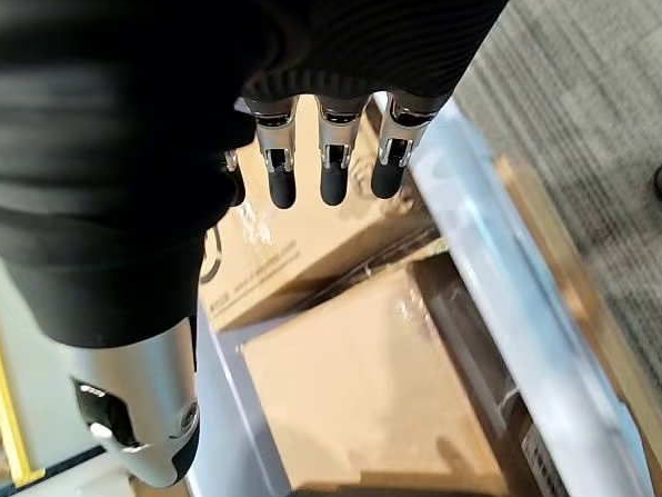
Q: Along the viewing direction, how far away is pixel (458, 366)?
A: around 25.5 centimetres
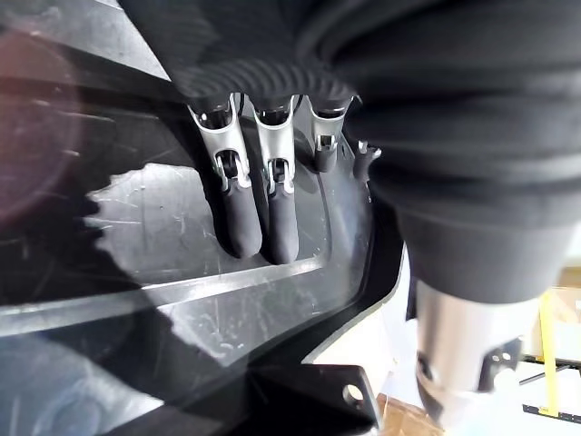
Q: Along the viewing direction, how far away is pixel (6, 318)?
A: around 7.1 centimetres
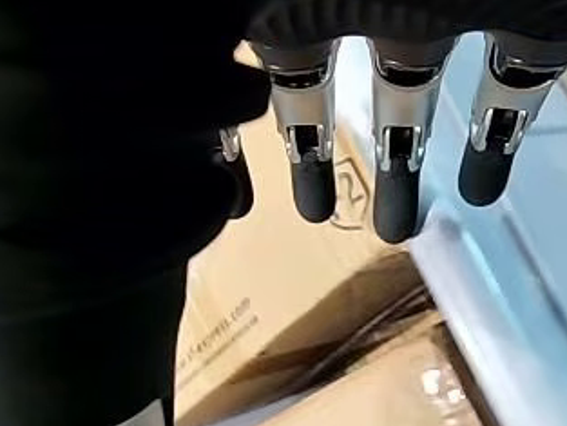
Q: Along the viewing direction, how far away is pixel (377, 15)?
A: around 8.0 centimetres
